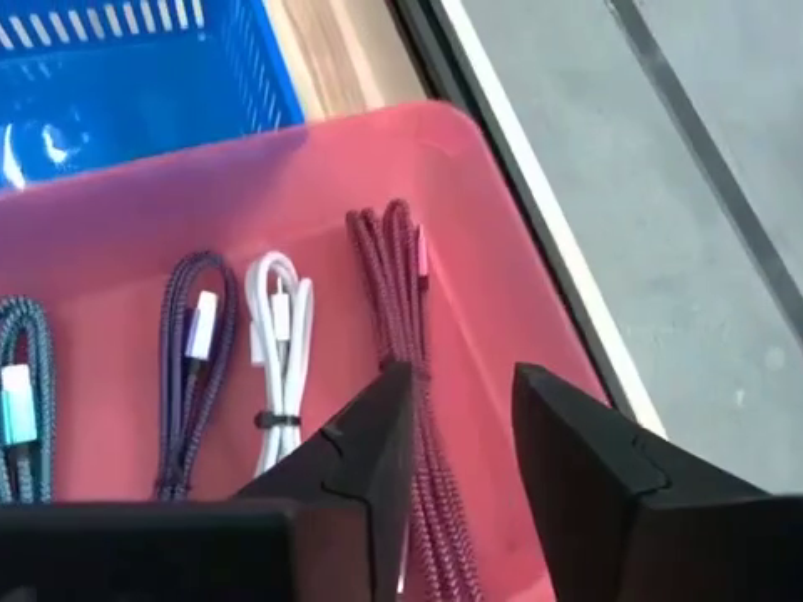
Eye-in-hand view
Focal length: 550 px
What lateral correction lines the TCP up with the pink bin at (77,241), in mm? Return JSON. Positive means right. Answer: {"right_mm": -125}
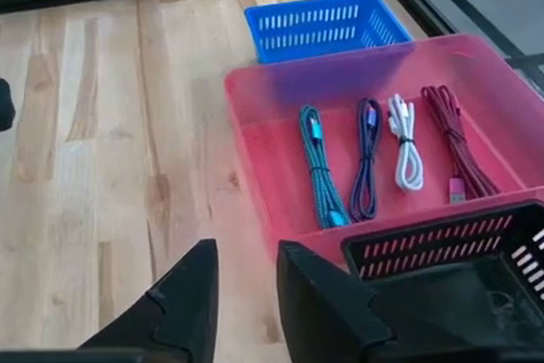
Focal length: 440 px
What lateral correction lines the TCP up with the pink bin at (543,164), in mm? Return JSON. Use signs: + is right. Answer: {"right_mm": 265}
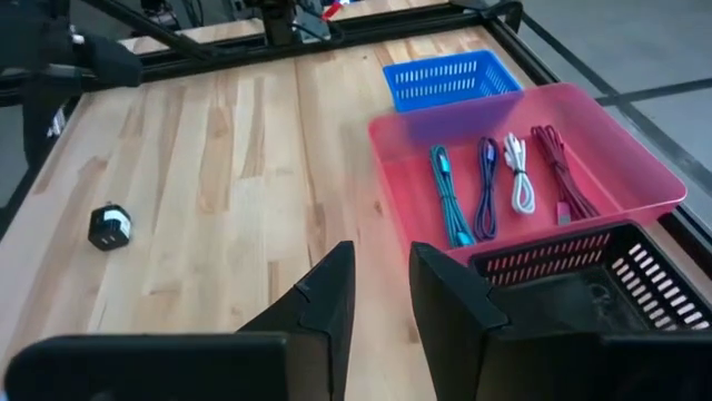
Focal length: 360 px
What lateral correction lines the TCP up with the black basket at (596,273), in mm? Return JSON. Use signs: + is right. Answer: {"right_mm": 216}
